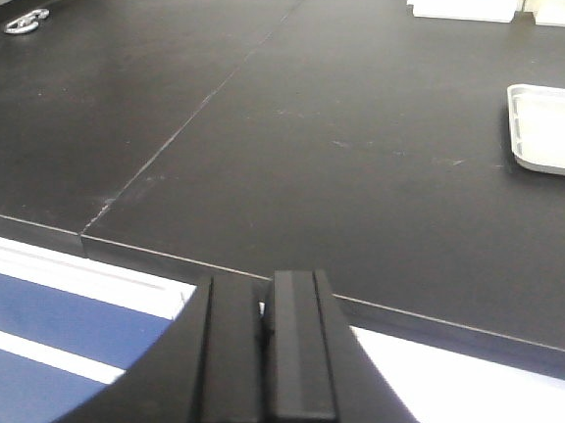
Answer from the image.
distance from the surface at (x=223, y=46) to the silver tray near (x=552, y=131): 38.6 cm
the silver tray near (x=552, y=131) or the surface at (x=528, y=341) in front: The surface at (x=528, y=341)
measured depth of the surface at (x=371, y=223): 34.2 cm
